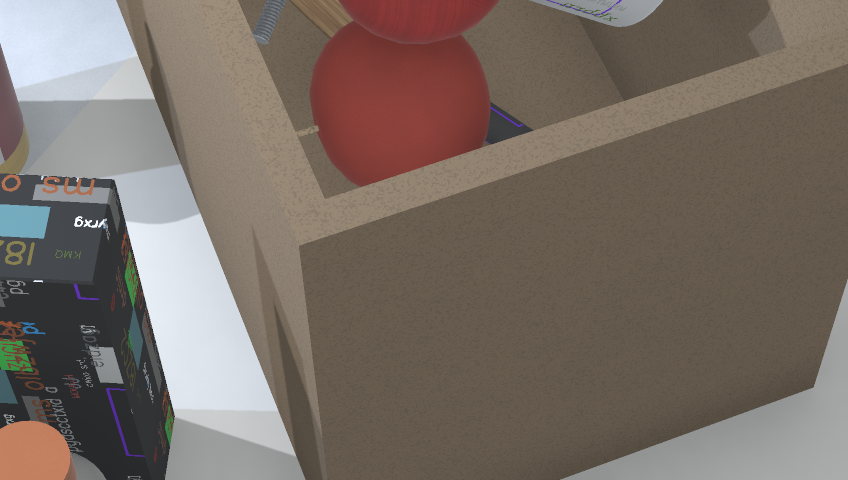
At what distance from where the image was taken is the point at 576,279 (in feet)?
2.11

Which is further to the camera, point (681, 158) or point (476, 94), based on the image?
point (476, 94)

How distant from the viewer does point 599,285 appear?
2.140ft

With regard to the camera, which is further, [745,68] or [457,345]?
[457,345]

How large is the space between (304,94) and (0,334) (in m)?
0.25

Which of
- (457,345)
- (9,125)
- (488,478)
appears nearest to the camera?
(457,345)

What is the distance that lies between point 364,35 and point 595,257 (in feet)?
0.54

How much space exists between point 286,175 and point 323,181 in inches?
10.31

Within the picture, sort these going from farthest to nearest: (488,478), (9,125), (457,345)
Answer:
(9,125), (488,478), (457,345)

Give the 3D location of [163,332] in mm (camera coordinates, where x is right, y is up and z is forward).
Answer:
(-105, -37, 805)

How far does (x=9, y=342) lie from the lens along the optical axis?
0.66 metres

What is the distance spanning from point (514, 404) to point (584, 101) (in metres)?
0.20

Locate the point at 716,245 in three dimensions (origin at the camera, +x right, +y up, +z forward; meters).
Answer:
(0.097, -0.002, 0.660)

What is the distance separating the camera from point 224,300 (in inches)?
32.02

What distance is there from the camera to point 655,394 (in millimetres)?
737

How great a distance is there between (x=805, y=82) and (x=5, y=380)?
28.7 centimetres

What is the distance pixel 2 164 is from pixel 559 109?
23.7cm

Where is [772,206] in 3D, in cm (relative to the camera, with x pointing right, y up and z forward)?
(11.4, 1.1, 65.3)

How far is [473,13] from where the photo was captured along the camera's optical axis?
0.72 meters

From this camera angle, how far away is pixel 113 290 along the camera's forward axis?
0.65 metres

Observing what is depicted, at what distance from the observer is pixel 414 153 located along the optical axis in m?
0.75

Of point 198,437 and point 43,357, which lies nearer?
point 43,357

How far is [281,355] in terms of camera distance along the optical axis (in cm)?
70.7
